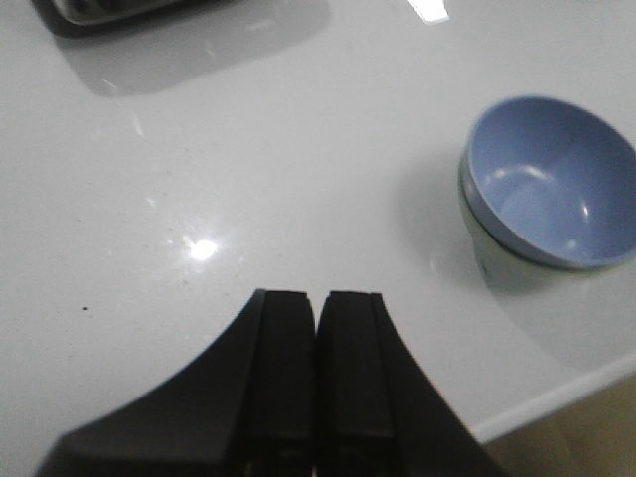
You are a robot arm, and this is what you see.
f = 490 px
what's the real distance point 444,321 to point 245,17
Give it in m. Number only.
0.383
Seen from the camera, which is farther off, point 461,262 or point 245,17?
point 245,17
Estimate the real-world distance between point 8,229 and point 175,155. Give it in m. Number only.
0.149
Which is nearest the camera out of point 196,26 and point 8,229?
point 8,229
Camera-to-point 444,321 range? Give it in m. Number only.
0.359
